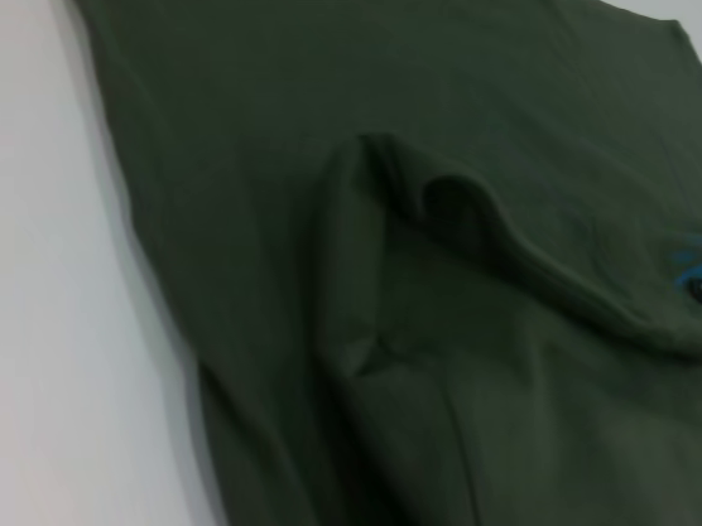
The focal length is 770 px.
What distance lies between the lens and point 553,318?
1.023ft

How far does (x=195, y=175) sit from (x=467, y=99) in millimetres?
179

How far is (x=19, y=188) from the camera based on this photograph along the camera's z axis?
0.228 meters

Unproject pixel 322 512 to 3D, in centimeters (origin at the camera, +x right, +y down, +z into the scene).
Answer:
(-0.8, 7.0, 21.3)

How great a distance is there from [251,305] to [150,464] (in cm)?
6.4

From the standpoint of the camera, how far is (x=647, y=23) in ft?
1.930

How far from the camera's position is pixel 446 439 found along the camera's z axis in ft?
0.780

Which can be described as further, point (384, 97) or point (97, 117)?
point (384, 97)

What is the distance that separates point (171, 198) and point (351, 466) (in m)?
0.105

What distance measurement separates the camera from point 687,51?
594 mm

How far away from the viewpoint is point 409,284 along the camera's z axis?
0.931ft

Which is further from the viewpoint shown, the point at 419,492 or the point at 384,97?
the point at 384,97

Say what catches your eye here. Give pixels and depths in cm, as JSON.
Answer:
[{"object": "label", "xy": [695, 278], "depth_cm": 39.5}, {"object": "shirt", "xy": [436, 290], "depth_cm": 28.8}]

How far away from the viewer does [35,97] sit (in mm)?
252

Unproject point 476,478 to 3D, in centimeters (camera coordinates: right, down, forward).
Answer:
(3.8, 6.6, 23.5)

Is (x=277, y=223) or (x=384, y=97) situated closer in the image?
(x=277, y=223)

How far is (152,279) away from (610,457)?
169mm

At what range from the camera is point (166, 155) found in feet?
0.867
